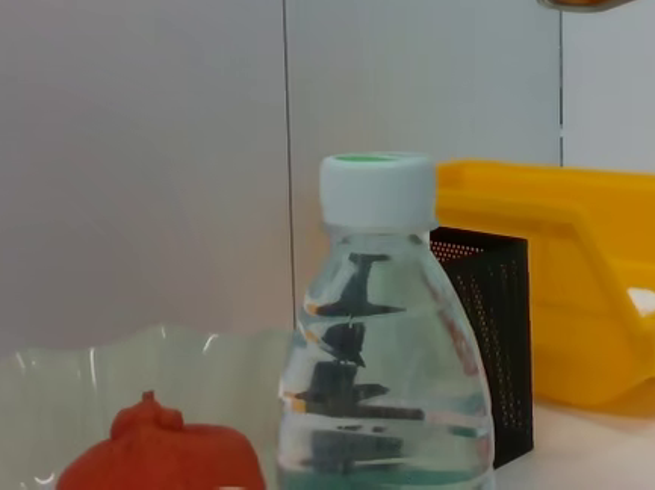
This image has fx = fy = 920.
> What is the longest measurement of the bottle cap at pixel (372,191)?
3.0 centimeters
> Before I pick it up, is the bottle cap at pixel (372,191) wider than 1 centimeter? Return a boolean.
true
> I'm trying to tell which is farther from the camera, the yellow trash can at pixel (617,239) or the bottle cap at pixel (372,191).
the yellow trash can
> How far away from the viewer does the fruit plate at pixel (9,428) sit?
44.7 centimeters
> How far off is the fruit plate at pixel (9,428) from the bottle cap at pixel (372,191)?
29.8 centimeters
